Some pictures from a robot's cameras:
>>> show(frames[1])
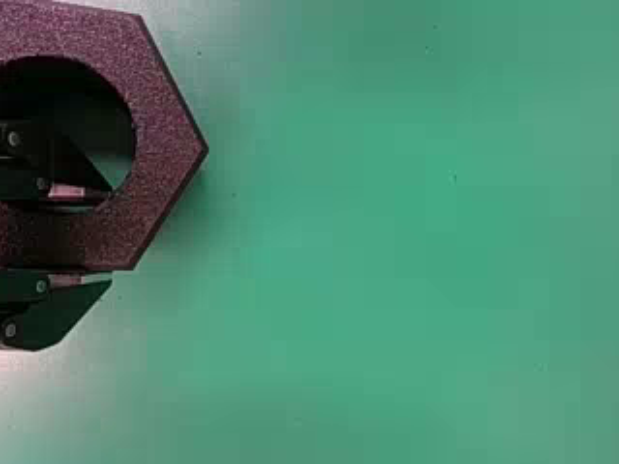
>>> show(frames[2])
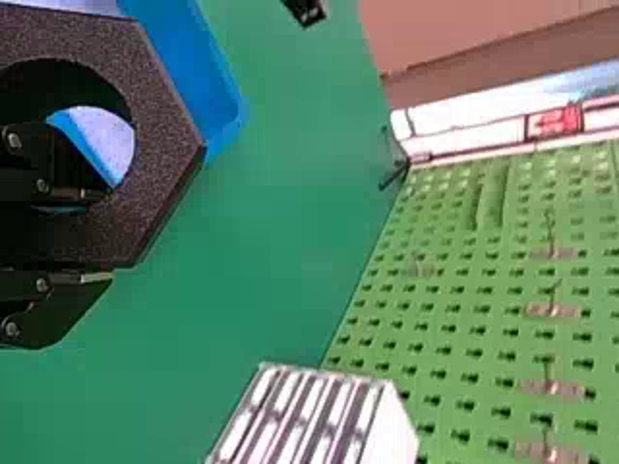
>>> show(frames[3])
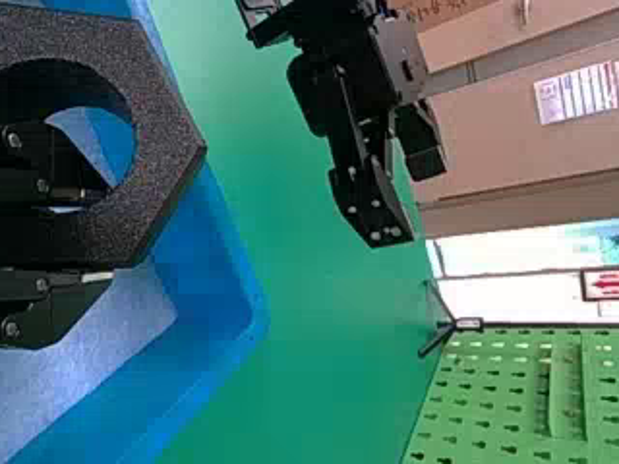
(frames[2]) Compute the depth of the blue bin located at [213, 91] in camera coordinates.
19.6 inches
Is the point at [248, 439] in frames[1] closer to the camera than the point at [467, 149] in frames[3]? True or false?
true
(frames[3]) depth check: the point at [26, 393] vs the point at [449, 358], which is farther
the point at [449, 358]
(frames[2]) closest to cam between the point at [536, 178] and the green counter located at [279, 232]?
the green counter located at [279, 232]
